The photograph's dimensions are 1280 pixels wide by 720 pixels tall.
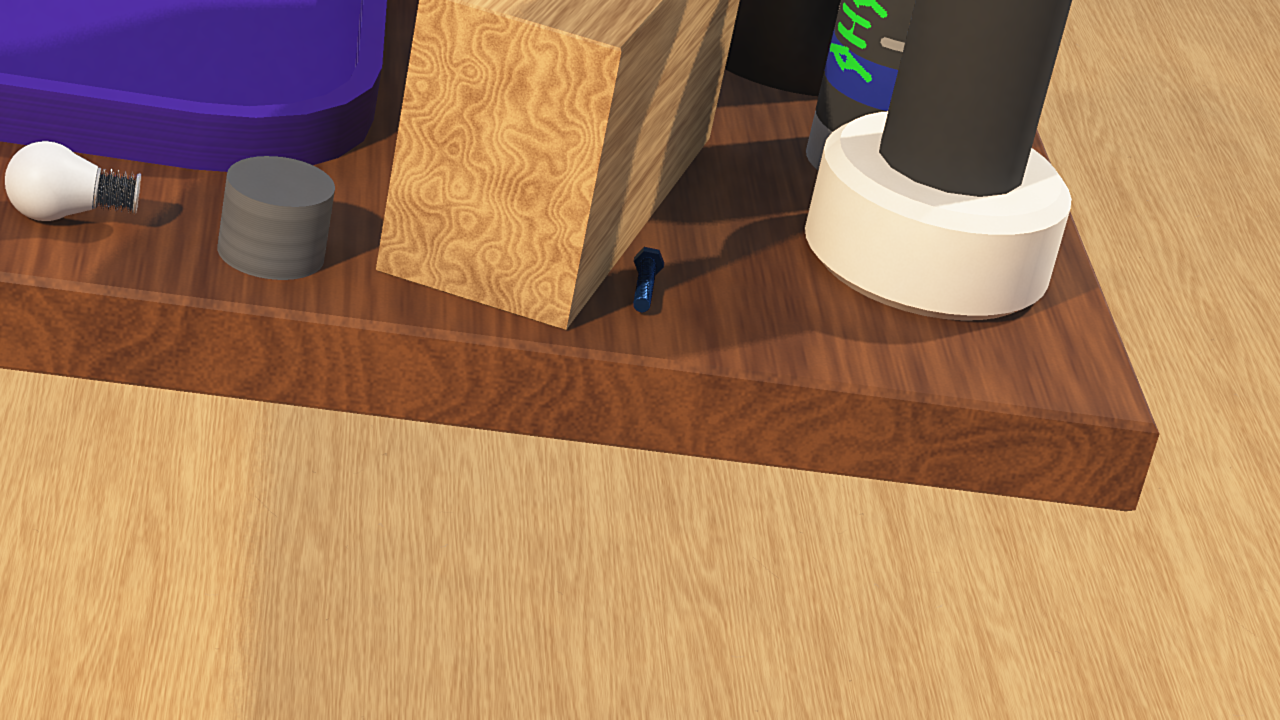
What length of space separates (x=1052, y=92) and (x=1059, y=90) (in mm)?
11

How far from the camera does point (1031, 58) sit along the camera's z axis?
864 millimetres

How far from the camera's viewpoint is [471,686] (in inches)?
76.27

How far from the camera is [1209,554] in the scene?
225.3cm

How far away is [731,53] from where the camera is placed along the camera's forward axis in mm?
1014

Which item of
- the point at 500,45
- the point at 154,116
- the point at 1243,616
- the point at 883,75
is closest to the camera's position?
the point at 500,45

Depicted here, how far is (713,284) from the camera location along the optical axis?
0.881 meters

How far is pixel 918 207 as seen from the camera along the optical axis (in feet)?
2.860

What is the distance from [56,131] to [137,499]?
47.28 inches

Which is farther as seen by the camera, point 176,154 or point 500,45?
point 176,154

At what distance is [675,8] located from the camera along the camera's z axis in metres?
0.850

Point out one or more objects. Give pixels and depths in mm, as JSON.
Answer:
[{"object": "cylinder", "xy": [275, 217], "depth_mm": 825}, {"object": "bolt", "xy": [646, 276], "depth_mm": 864}]

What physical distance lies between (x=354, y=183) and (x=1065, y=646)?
4.254 ft

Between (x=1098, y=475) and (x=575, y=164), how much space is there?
0.177m

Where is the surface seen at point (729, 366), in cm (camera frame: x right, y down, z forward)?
(2.5, 0.2, 84.0)

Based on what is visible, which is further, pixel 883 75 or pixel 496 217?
pixel 883 75

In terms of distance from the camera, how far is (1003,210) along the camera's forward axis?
0.878 meters

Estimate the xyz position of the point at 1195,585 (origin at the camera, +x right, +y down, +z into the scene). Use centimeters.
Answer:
(40.6, 16.5, 221.1)
